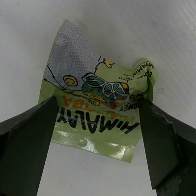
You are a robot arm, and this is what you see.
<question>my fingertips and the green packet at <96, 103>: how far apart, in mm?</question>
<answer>10 mm</answer>
